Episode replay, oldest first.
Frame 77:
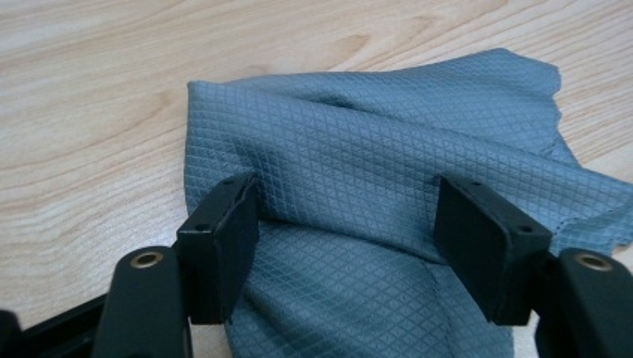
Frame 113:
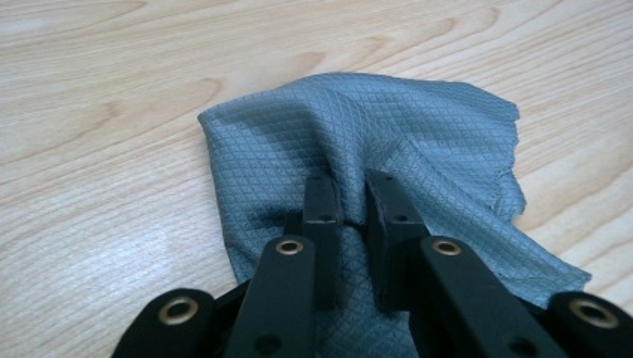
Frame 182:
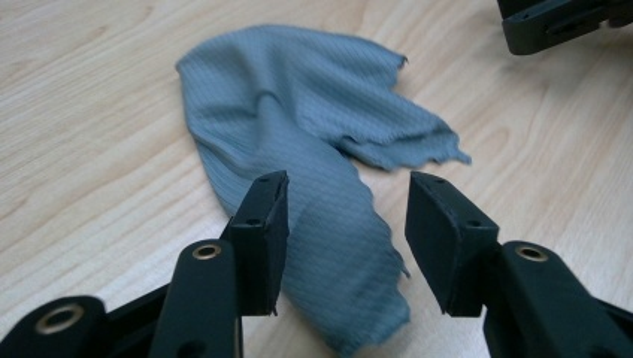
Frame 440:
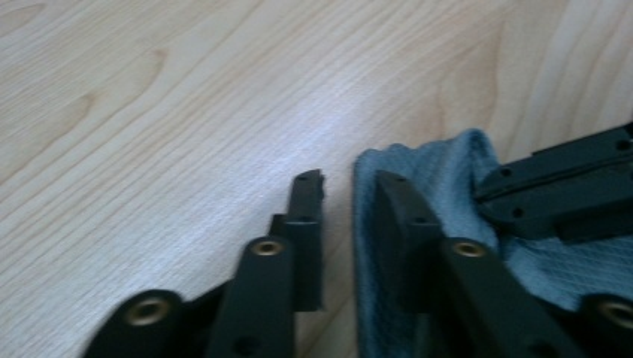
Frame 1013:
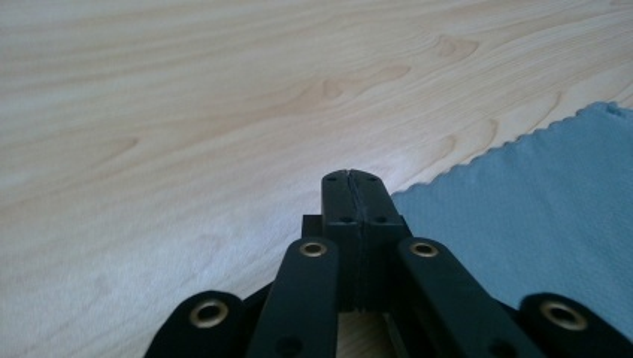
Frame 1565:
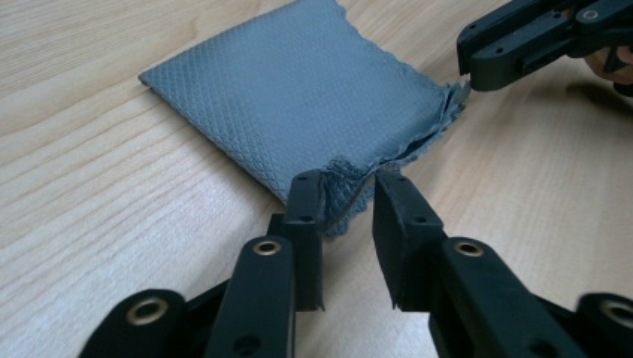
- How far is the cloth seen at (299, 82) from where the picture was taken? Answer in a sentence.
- The scene depth at the cloth seen at (299, 82) is 170 mm.
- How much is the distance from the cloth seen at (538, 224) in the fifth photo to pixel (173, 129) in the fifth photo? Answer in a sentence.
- The segment joining the cloth seen at (538, 224) in the fifth photo and pixel (173, 129) in the fifth photo has a length of 184 mm.
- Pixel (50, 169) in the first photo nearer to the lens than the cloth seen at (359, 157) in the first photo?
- Nope.
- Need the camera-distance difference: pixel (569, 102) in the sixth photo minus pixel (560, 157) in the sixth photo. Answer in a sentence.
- Behind pixel (560, 157) in the sixth photo, at a greater camera distance, sits pixel (569, 102) in the sixth photo, by 33 mm.
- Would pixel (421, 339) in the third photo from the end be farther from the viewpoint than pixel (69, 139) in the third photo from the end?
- Nope.
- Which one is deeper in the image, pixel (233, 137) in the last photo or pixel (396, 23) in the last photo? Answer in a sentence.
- Given pixel (396, 23) in the last photo and pixel (233, 137) in the last photo, the farther one from the lens is pixel (396, 23) in the last photo.
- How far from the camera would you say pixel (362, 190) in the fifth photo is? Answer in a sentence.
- Pixel (362, 190) in the fifth photo lies at roughly 107 mm from the camera.
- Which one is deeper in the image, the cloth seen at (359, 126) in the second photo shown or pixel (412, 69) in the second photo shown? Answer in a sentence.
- Depth comparison of pixel (412, 69) in the second photo shown and the cloth seen at (359, 126) in the second photo shown: the farther is pixel (412, 69) in the second photo shown.
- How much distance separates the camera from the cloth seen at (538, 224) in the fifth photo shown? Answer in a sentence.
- As far as I can tell, the cloth seen at (538, 224) in the fifth photo shown is 157 mm from the camera.
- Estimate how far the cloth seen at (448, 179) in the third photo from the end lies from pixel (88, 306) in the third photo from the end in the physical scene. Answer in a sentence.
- The 3D distance between pixel (88, 306) in the third photo from the end and the cloth seen at (448, 179) in the third photo from the end comes to 115 mm.
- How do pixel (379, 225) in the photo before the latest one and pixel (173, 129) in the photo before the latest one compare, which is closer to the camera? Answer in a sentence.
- Out of pixel (379, 225) in the photo before the latest one and pixel (173, 129) in the photo before the latest one, closest to the camera is pixel (379, 225) in the photo before the latest one.
